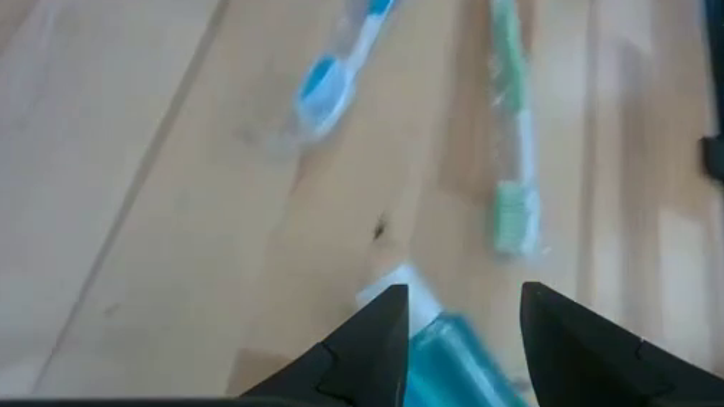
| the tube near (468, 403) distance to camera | 5.7 inches. |
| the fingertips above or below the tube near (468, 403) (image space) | Above. |
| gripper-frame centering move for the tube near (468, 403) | Right: 0.1 inches; down: 1.9 inches. |
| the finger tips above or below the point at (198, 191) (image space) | Below. |
